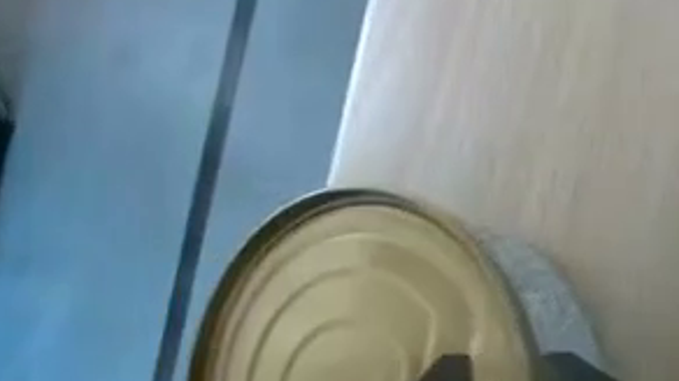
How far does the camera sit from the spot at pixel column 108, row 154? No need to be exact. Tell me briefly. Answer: Measured from the camera, the spot at pixel column 108, row 154 is 200 cm away.
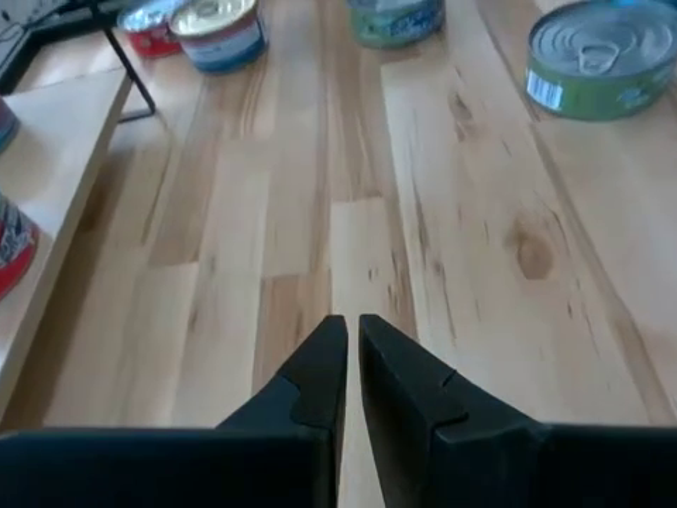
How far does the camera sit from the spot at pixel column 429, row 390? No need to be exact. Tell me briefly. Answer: Measured from the camera, the spot at pixel column 429, row 390 is 7 cm away.
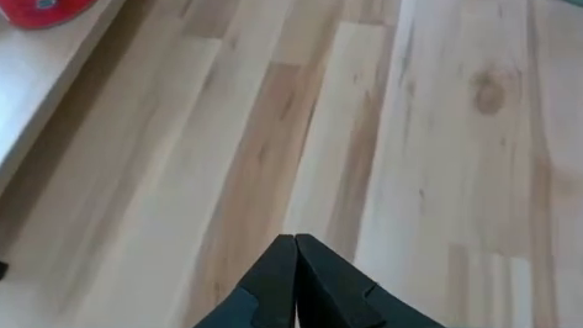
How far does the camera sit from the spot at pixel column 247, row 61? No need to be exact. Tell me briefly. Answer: Measured from the camera, the spot at pixel column 247, row 61 is 31 cm away.
